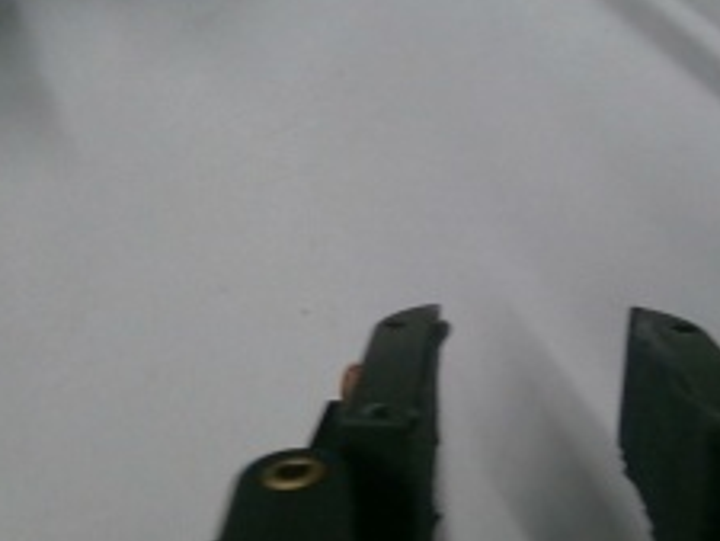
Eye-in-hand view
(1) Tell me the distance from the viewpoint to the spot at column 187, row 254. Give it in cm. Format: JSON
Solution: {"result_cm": 18.0}
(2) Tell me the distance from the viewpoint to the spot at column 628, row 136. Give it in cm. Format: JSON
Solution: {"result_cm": 15.8}
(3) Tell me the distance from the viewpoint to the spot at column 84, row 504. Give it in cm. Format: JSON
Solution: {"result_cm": 15.3}
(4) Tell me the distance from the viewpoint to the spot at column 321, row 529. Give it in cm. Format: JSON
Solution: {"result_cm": 6.1}
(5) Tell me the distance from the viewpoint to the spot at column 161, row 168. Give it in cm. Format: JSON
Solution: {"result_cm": 19.9}
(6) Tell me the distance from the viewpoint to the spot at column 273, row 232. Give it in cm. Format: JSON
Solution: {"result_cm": 17.6}
